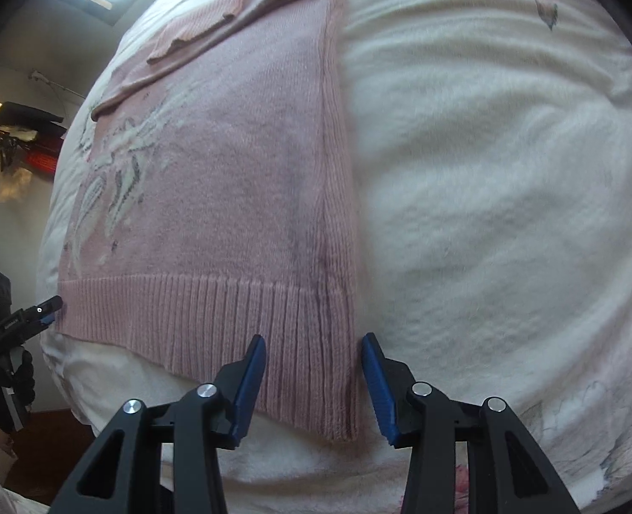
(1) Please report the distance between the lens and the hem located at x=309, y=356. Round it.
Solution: 0.12 m.
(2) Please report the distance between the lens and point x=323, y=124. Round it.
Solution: 0.13 m.
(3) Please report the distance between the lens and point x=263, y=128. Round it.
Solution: 0.15 m.
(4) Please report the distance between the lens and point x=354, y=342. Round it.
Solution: 0.11 m.
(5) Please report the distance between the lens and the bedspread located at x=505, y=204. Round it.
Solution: 0.09 m.
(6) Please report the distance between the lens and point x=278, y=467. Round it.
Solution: 0.12 m.
